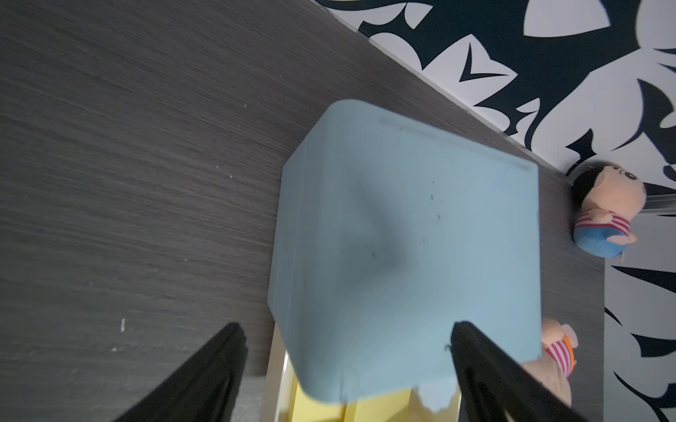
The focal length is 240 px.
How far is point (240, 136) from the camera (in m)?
0.249
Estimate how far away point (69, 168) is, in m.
0.192
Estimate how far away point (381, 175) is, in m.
0.118
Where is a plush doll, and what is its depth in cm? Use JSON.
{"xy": [609, 192], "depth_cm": 45.8}
